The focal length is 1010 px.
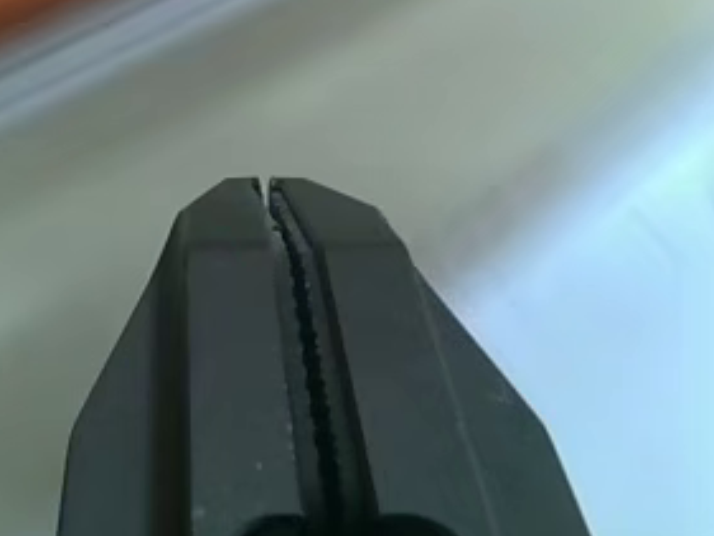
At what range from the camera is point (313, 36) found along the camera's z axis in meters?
0.12

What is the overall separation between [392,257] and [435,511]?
23 mm

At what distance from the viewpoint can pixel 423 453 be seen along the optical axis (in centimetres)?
6.5

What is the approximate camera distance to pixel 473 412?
0.07 m

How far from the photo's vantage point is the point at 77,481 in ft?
0.21

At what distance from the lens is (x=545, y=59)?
133mm

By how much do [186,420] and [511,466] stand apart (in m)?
0.02

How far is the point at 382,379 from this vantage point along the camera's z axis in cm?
6.9

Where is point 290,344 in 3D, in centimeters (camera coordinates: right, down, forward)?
(-0.5, 0.5, 7.3)

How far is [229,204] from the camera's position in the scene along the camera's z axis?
3.36 inches

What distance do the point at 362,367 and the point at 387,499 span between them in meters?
0.01

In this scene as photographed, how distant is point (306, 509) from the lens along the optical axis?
6.3cm

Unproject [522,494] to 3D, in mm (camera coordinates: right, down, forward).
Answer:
(10, 14, 66)

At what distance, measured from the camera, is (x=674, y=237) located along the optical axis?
13.6cm

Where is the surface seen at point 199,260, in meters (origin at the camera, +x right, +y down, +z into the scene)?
(-0.012, -0.001, 0.076)
